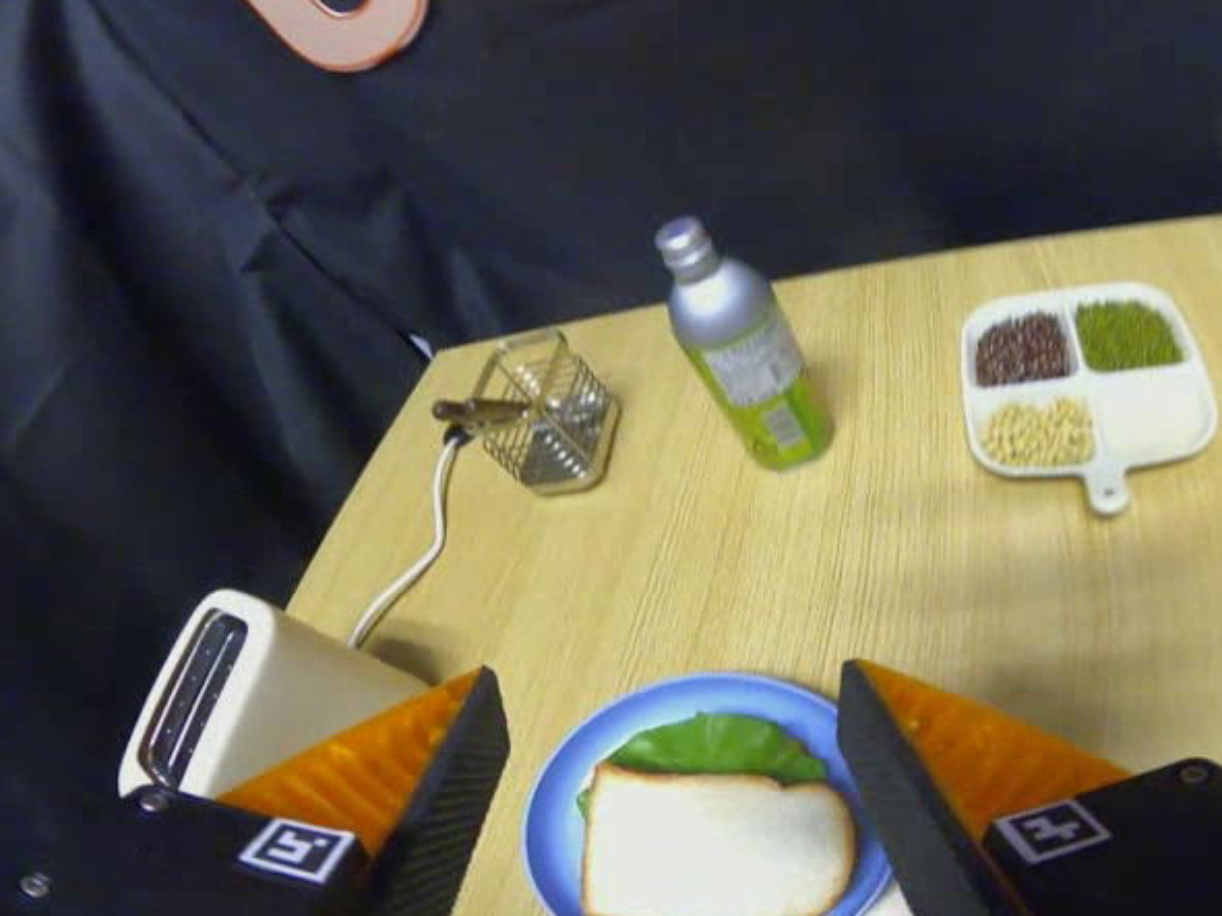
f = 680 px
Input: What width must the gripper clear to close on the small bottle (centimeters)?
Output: 5.9 centimetres.
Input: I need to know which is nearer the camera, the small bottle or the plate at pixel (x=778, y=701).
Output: The plate.
